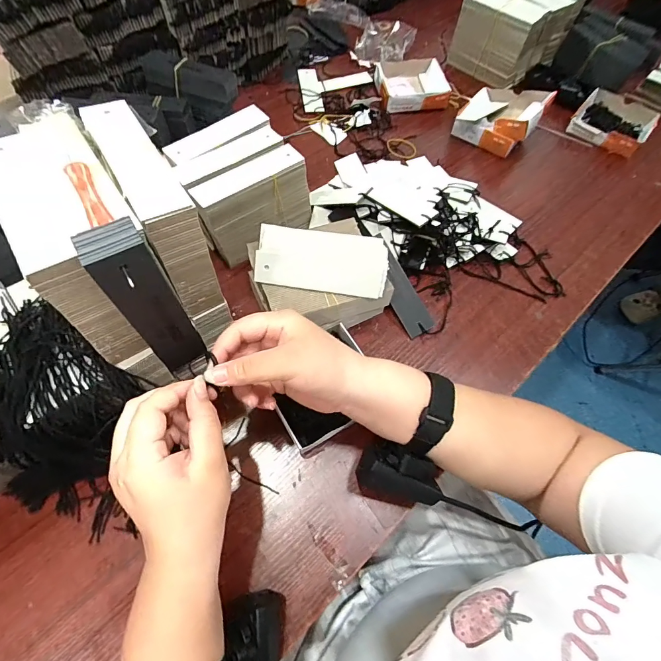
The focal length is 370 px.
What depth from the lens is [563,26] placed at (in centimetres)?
68.9

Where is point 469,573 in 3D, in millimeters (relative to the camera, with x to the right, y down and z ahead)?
(139, 242, 373)

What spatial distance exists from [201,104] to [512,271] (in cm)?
48.6

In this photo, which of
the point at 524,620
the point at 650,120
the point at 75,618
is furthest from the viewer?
the point at 650,120

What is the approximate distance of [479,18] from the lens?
659mm

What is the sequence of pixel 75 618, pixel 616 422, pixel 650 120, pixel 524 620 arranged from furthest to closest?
pixel 616 422, pixel 650 120, pixel 75 618, pixel 524 620

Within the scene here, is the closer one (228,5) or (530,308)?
(530,308)

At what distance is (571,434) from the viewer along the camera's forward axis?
32.6 cm

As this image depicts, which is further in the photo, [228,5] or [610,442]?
[228,5]

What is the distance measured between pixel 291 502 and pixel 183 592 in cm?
13.1

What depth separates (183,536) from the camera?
0.230 meters

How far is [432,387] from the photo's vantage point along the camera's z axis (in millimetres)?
312

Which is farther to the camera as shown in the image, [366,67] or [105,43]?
[366,67]

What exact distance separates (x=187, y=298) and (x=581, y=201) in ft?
2.011

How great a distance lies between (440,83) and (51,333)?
0.721m

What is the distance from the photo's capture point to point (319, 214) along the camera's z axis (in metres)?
0.485

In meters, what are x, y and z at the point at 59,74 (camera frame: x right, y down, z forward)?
(-0.353, -0.334, 0.488)

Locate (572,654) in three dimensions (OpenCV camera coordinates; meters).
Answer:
(0.123, 0.164, 0.190)

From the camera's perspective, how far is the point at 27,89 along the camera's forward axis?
480 mm

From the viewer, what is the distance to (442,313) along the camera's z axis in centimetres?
45.5

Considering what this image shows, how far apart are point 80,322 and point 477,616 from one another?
12.35 inches

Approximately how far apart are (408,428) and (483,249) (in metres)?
0.296

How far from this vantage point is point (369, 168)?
0.521 meters
